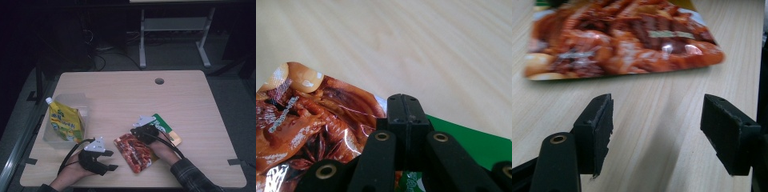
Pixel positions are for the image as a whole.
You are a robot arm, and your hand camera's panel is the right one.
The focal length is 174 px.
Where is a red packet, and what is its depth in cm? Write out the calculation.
Pixel: (625, 39)
Opposite edges: (529, 39), (713, 39)
Apparent span = 713 − 529 = 184 px
Actual span ≈ 16.3 cm
Depth = focal length × actual span ÷ apparent span = 174 × 16.3 ÷ 184 = 15.4 cm
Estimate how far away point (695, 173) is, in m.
0.12
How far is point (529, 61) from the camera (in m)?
0.13
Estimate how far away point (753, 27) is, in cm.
20.3
